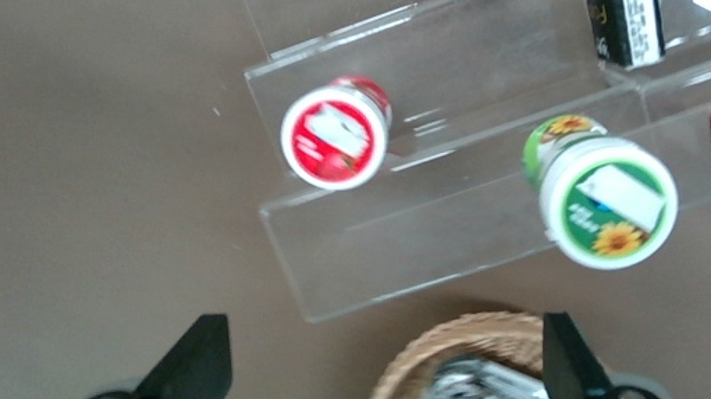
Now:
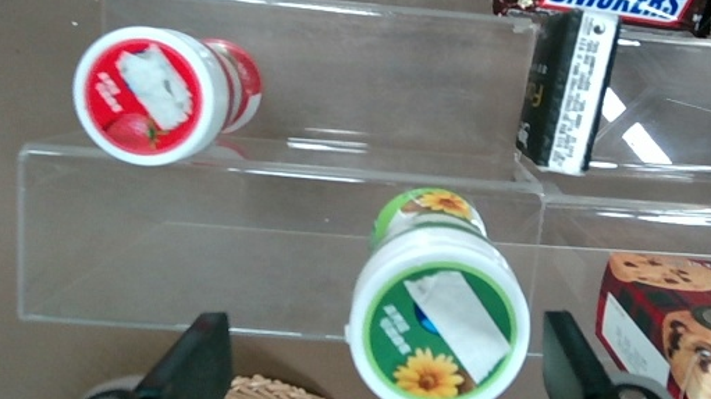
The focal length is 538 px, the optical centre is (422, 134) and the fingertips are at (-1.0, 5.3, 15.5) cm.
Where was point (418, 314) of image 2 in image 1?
[593, 203]
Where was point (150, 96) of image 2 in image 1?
[337, 139]
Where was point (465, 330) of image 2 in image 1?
[629, 200]
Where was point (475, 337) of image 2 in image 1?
[638, 202]
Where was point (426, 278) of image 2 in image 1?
[589, 177]
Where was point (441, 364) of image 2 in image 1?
[622, 229]
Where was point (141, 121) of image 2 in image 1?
[338, 158]
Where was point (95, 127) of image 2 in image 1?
[310, 175]
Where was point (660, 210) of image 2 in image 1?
out of view
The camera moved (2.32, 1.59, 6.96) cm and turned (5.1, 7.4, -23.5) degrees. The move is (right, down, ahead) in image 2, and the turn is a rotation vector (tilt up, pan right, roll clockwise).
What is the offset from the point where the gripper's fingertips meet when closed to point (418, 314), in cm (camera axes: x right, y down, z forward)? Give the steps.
Match in image 1: (593, 203)
Lens distortion: small
Without the rotation = (593, 203) rotated by (-5.1, -7.4, 23.5) degrees = (473, 297)
Parallax in x = 473 - 418 = 55 px
Pixels from centre = 473 - 422 = 51 px
Depth = (focal length × move right - pixels from centre × move ahead) / parallax = (538 × 2.32 - 51 × 6.96) / 55 = (1248.16 - 354.96) / 55 = 893.2 / 55 = 16.2 cm
Right of the camera = (x - centre x) × depth / focal length = (418 - 422) × 16.2 / 538 = -0.1 cm
Down from the camera = (y - centre y) × depth / focal length = (314 - 134) × 16.2 / 538 = 5.4 cm
Offset = (right, down, depth) - fingertips = (-0.1, 5.4, 16.2) - (-1.0, 5.3, 15.5) = (0.9, 0.1, 0.7) cm
Would closing now pinch that exact spot? maybe
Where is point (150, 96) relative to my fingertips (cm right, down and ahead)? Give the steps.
Match in image 1: (337, 139)
Lens distortion: small
Without the rotation = (337, 139) rotated by (-5.1, -7.4, 23.5) degrees = (261, 137)
Parallax in x = 261 - 150 = 111 px
Pixels from centre = 261 - 422 = -161 px
Depth = (focal length × move right - pixels from centre × move ahead) / parallax = (538 × 2.32 - (-161) × 6.96) / 111 = (1248.16 - (-1120.56)) / 111 = 2368.72 / 111 = 21.3 cm
Right of the camera = (x - centre x) × depth / focal length = (150 - 422) × 21.3 / 538 = -10.8 cm
Down from the camera = (y - centre y) × depth / focal length = (96 - 134) × 21.3 / 538 = -1.5 cm
Offset = (right, down, depth) - fingertips = (-10.8, -1.5, 21.3) - (-1.0, 5.3, 15.5) = (-9.8, -6.8, 5.8) cm
Would closing now pinch that exact spot? no
